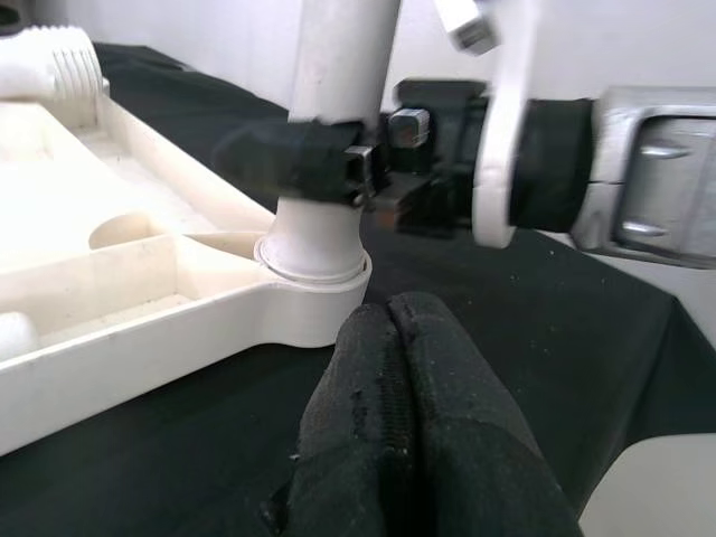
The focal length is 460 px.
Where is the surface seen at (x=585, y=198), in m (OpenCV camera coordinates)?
(0.073, -0.024, 0.145)

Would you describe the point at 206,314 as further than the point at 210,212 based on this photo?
No

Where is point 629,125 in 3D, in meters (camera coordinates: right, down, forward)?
(0.080, -0.044, 0.132)

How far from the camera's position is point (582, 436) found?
0.22 metres

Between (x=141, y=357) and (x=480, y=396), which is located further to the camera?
(x=141, y=357)

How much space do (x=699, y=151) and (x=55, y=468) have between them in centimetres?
22.5

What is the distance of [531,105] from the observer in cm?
15.1

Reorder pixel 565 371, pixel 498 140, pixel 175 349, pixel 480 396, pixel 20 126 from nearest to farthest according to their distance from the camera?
pixel 480 396, pixel 498 140, pixel 175 349, pixel 565 371, pixel 20 126

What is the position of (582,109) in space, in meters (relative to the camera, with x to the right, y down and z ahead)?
(0.073, -0.054, 0.146)

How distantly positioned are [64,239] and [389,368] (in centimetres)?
22.9

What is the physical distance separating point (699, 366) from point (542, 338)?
0.13 meters

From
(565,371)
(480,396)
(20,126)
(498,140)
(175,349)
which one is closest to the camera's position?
(480,396)

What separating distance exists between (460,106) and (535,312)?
189 mm

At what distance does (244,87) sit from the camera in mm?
638

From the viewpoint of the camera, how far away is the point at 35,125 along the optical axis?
1.103 feet

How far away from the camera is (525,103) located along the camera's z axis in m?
0.15

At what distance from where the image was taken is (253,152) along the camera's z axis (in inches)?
6.71

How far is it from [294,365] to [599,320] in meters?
0.21

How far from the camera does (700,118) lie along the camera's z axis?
12.4 cm

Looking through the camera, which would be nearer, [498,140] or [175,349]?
[498,140]

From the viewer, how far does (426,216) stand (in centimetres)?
17.0

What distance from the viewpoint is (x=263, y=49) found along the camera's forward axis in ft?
1.93

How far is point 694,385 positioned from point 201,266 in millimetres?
319
